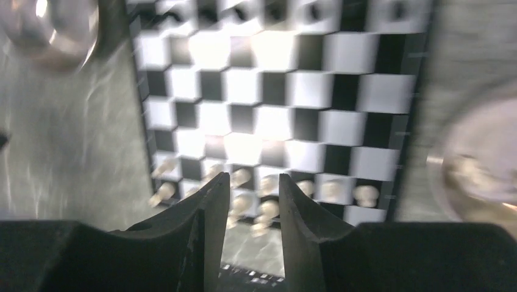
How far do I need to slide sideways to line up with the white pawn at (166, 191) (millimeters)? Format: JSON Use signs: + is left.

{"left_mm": 110}

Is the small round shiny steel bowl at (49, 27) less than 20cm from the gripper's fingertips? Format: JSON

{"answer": false}

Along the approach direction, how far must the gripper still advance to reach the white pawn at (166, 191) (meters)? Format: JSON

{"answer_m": 0.077}

